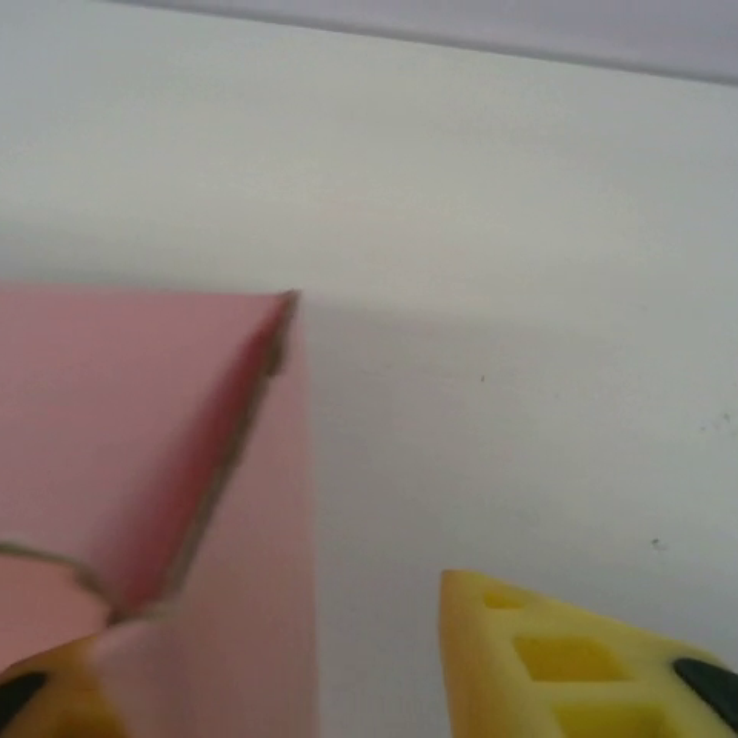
With respect to the gripper, is the paper box at pixel column 57, row 442 located on the left or on the right? Reply in plain English.

Left, I think.

Teleop check — nudging the hand 10 cm forward, would it still be short of the paper box at pixel column 57, row 442?

Yes.

